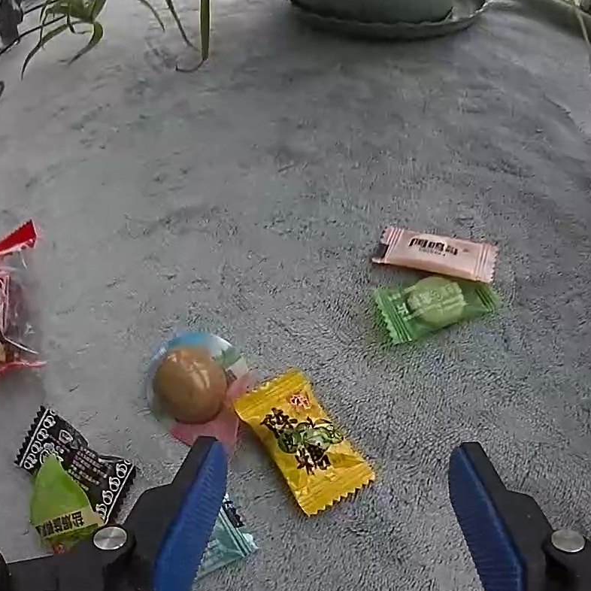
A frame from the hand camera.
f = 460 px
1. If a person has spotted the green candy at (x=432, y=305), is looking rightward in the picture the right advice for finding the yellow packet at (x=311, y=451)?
no
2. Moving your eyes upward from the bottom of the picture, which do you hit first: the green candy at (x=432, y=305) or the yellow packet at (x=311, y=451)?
the yellow packet
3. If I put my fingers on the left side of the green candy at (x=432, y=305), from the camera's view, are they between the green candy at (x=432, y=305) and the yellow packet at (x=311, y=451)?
yes
